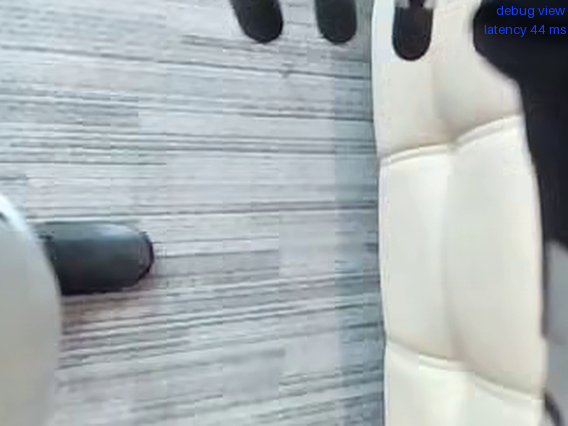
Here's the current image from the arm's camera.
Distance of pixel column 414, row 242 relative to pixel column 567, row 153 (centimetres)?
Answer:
42.7 cm
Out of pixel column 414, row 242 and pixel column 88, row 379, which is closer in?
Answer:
pixel column 414, row 242
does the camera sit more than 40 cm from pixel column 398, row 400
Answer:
yes
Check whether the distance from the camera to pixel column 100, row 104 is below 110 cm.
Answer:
yes
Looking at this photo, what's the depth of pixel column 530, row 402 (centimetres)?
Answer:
34.8 cm
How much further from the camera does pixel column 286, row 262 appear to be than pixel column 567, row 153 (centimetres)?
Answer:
57.1 cm
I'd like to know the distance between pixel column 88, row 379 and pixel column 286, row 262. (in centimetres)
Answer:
21.7 cm
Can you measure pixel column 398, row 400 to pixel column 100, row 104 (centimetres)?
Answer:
42.8 cm
